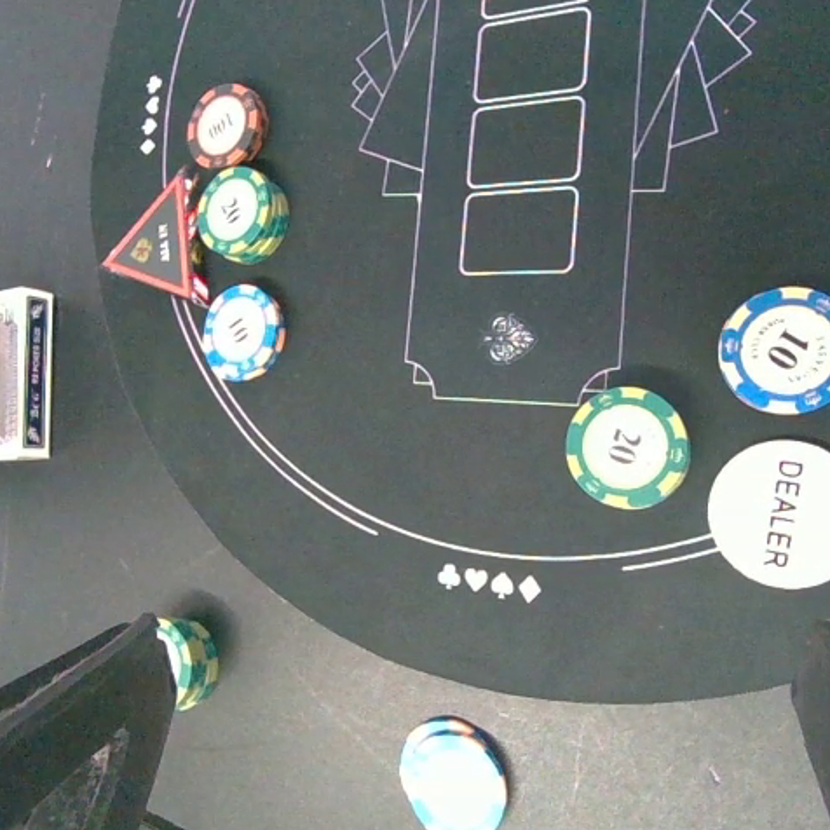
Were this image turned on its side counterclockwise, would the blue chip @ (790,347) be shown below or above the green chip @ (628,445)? Above.
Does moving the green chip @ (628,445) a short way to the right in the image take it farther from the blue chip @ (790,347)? No.
